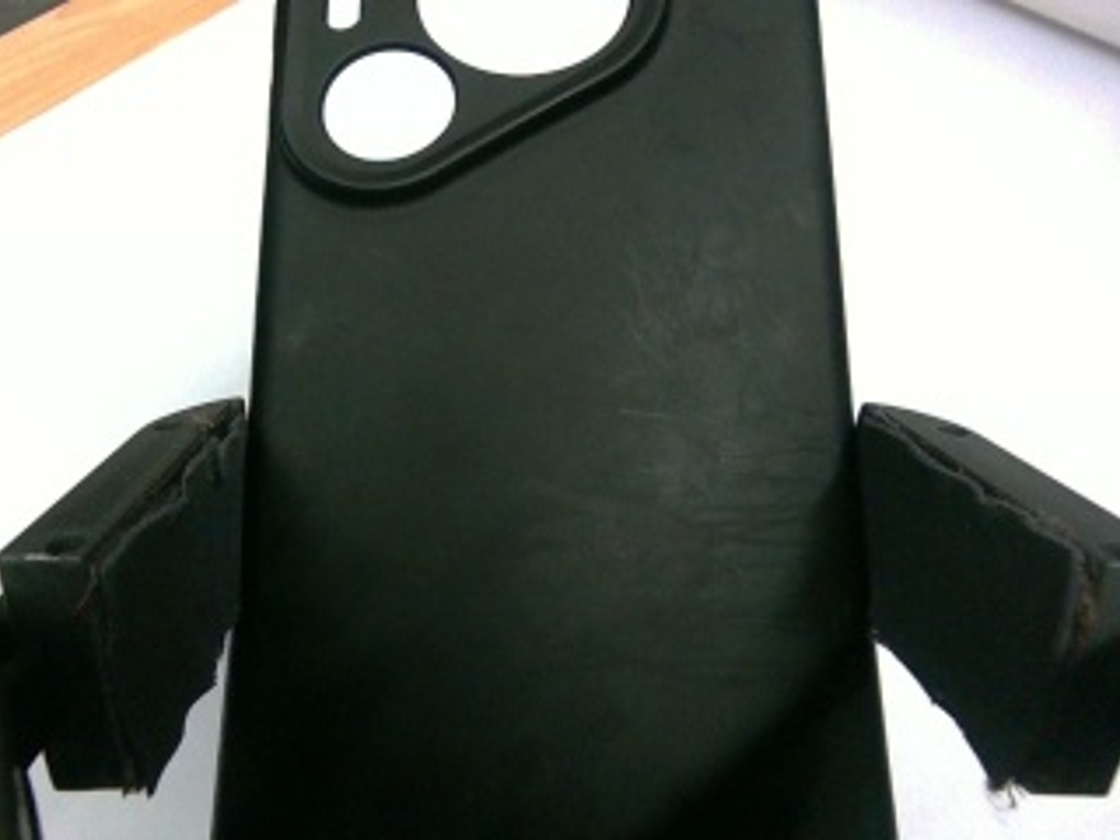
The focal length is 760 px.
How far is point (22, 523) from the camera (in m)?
0.206
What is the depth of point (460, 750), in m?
0.078
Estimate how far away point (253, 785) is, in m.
0.079
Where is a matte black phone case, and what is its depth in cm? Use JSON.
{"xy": [554, 649], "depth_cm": 8.0}
